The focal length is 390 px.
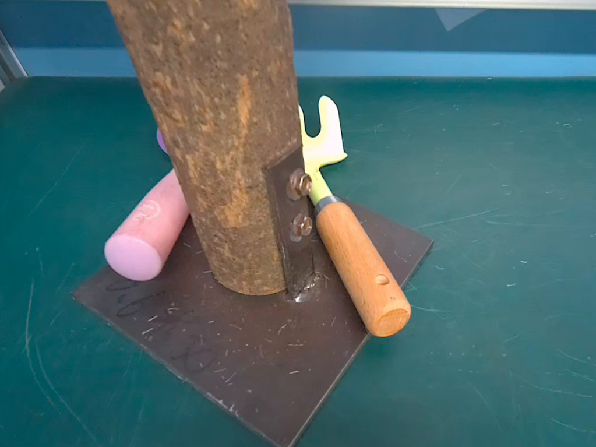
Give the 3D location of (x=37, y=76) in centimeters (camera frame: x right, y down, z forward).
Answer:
(-22.8, -12.2, 42.3)

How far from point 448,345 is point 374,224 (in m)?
0.082

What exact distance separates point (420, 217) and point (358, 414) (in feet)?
0.394

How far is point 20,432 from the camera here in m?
0.179

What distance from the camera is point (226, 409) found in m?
0.169

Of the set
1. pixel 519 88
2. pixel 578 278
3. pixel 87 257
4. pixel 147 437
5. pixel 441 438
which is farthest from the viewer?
pixel 519 88

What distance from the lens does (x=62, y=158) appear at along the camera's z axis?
0.310 metres

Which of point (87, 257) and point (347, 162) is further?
point (347, 162)

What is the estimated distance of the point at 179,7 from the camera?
12.7cm

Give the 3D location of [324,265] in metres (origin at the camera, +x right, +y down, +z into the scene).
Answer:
(0.016, 0.022, 0.211)

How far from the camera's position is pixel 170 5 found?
0.127 m

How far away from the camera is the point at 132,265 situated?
0.203 m

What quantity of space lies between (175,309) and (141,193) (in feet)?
0.315

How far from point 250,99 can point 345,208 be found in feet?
0.262

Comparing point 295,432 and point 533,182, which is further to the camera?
point 533,182

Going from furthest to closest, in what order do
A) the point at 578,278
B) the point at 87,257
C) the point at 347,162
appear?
the point at 347,162, the point at 87,257, the point at 578,278

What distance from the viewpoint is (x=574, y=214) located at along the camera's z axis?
224mm

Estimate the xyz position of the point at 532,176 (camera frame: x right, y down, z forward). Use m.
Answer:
(0.163, -0.031, 0.250)

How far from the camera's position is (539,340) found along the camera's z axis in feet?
0.561

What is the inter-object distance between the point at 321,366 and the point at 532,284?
4.82 inches

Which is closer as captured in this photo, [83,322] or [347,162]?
[83,322]

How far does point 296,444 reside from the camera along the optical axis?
0.514 feet

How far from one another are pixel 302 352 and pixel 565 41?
0.359 meters
